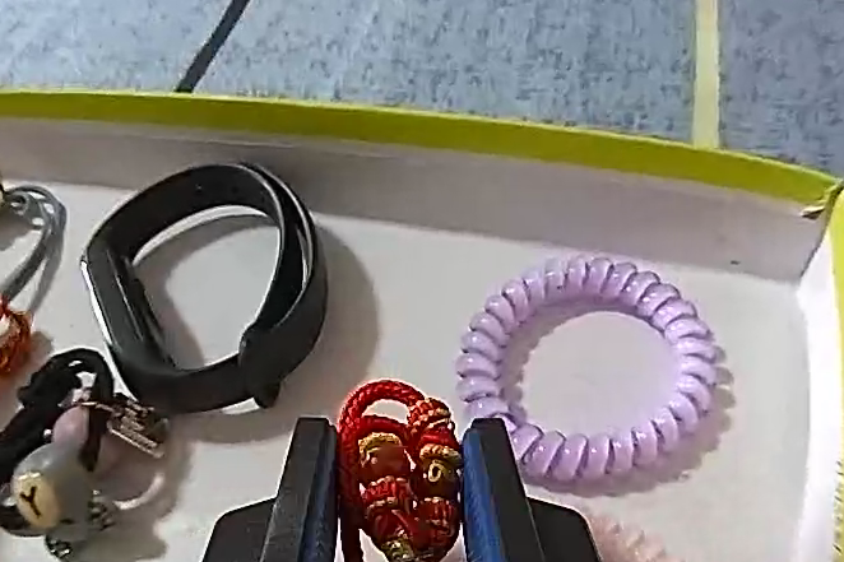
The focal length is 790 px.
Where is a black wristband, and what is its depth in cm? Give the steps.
Position in the image: (287, 321)
Edges: (103, 323), (323, 260)
Size in pixels = sqrt((323 - 103)^2 + (323 - 260)^2) = 229 px
Actual size ≈ 5.0 cm
Distance = focal length * actual size / size in pixels = 790 * 5.0 / 229 = 17.2 cm
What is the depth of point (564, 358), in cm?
16.1
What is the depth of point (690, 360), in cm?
14.9
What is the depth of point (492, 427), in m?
0.116
